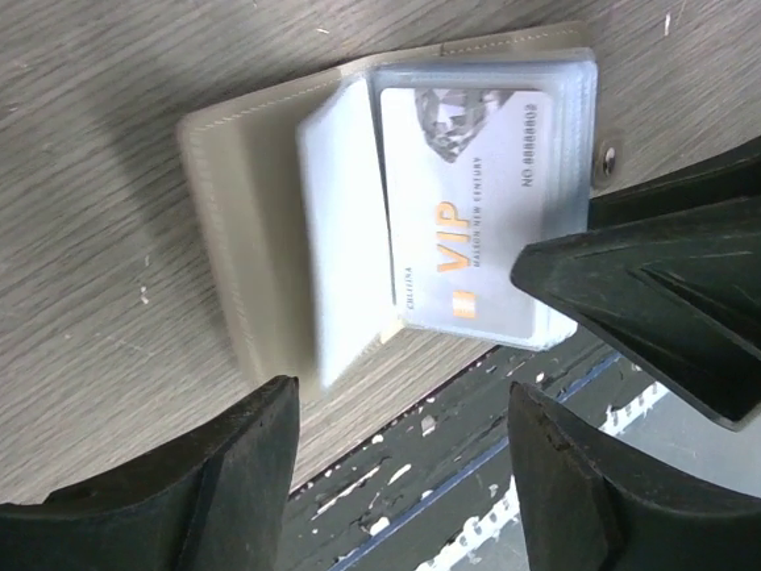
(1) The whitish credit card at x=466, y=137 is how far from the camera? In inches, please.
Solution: 7.1 inches.
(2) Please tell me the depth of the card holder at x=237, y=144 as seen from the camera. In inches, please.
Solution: 7.0 inches.
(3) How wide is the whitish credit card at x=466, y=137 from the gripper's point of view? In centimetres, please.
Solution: 5.4 centimetres.
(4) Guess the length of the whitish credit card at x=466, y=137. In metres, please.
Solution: 0.085 metres.
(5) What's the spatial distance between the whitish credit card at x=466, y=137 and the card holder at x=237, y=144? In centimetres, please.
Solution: 7.2 centimetres.
